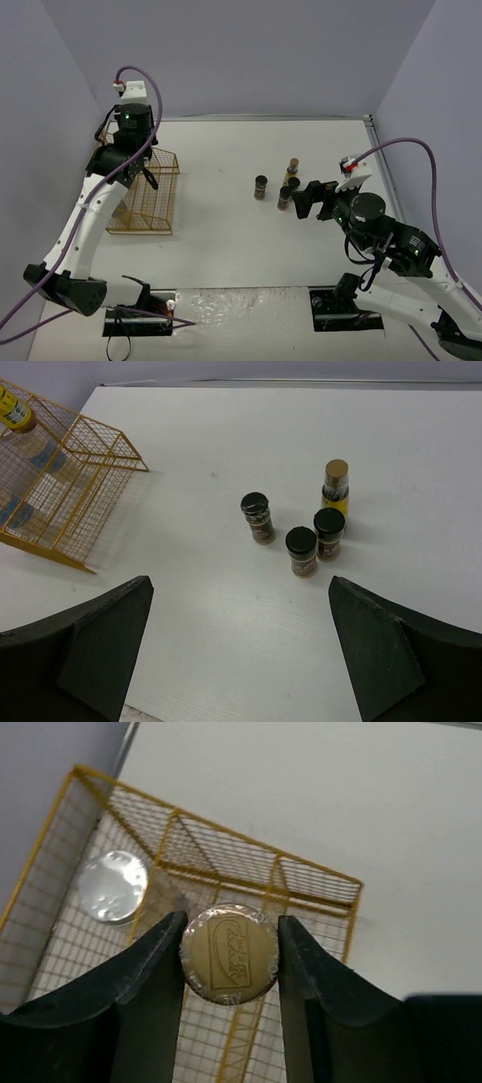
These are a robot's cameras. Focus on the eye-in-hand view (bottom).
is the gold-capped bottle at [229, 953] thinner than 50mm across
Yes.
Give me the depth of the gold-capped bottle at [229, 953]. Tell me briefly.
The gold-capped bottle at [229, 953] lies at roughly 115mm from the camera.
